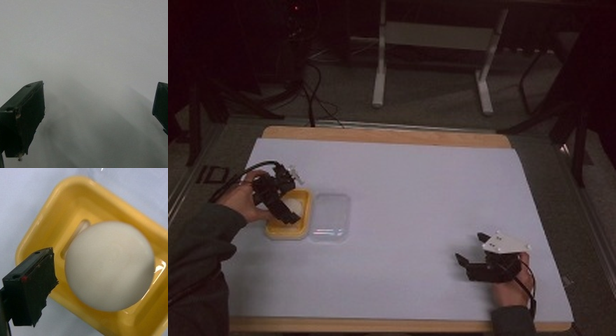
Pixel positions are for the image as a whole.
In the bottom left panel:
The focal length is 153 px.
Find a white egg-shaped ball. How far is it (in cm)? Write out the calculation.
Pixel: (110, 266)
Opposite edges: (108, 221), (108, 311)
Span in pixels = 311 − 221 = 90 px
True span ≈ 6.1 cm
Depth = focal length × true span ÷ span in pixels = 153 × 6.1 ÷ 90 = 10.4 cm
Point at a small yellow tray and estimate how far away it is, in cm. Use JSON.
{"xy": [38, 231], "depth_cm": 11.8}
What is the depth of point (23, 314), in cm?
6.6
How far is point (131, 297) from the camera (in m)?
0.10
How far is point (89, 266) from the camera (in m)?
0.10
